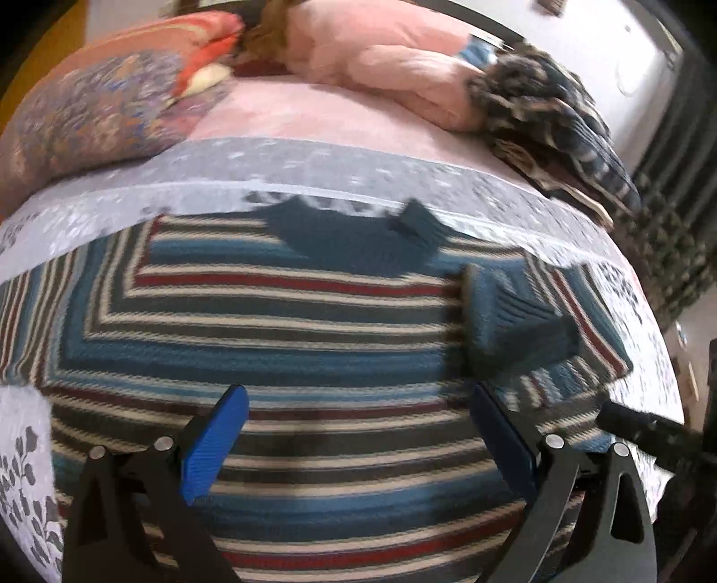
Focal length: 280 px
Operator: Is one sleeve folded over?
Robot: Yes, the right one is.
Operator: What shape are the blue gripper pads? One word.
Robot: Rectangular
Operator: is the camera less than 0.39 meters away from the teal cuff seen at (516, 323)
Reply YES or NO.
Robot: YES
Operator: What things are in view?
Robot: A striped sweater on a bed, pillows, bundled bedding, a dark curtain and two robot grippers.
